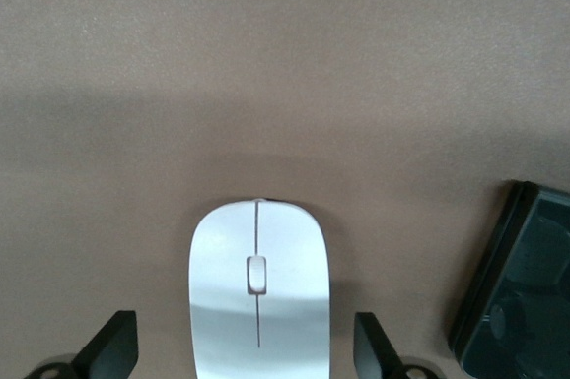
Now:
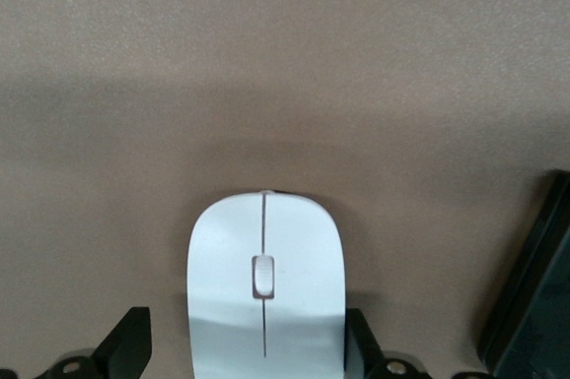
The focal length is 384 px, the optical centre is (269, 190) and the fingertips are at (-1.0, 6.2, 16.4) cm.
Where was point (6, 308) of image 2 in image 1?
[18, 307]
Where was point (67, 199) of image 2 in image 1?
[78, 206]
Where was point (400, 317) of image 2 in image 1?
[379, 312]
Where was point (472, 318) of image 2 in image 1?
[443, 313]
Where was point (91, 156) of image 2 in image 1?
[100, 167]
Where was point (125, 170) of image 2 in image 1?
[132, 180]
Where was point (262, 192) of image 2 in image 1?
[255, 200]
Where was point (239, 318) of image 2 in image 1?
[235, 312]
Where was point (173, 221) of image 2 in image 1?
[175, 227]
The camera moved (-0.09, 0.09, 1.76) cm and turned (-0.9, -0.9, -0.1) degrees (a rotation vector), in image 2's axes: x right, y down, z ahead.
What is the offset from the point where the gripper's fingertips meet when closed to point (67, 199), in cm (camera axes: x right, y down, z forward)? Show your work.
In image 1: (78, 206)
Lens distortion: small
With the camera's turn undone = (78, 206) rotated by (0.9, 0.9, 0.1) degrees = (86, 200)
Shift in x = 86 - 67 = 19 px
Pixels from centre = 86 - 269 = -183 px
Depth = (focal length * move right - pixels from centre * move ahead) / shift = (384 * (-0.09) - (-183) * 1.76) / 19 = (-34.56 - (-322.08)) / 19 = 287.52 / 19 = 15.1 cm
Right of the camera = (x - centre x) * depth / focal length = (67 - 269) * 15.1 / 384 = -7.9 cm
Down from the camera = (y - centre y) * depth / focal length = (199 - 190) * 15.1 / 384 = 0.4 cm
From the fingertips = (right, down, depth) - fingertips = (-7.9, 0.4, 15.1) - (-1.0, 6.2, 16.4) = (-6.9, -5.8, -1.3) cm
Would closing now pinch that exact spot? no
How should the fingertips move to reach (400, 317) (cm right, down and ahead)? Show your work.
In image 1: (379, 312)
Lens distortion: small
With the camera's turn undone = (379, 312) rotated by (0.9, 0.9, 0.1) degrees = (385, 306)
Shift in x = 385 - 400 = -15 px
Pixels from centre = 385 - 269 = 116 px
Depth = (focal length * move right - pixels from centre * move ahead) / shift = (384 * (-0.09) - 116 * 1.76) / (-15) = (-34.56 - 204.16) / (-15) = -238.72 / (-15) = 15.9 cm
Right of the camera = (x - centre x) * depth / focal length = (400 - 269) * 15.9 / 384 = 5.4 cm
Down from the camera = (y - centre y) * depth / focal length = (317 - 190) * 15.9 / 384 = 5.3 cm
From the fingertips = (right, down, depth) - fingertips = (5.4, 5.3, 15.9) - (-1.0, 6.2, 16.4) = (6.4, -0.9, -0.5) cm
Would closing now pinch that exact spot? no
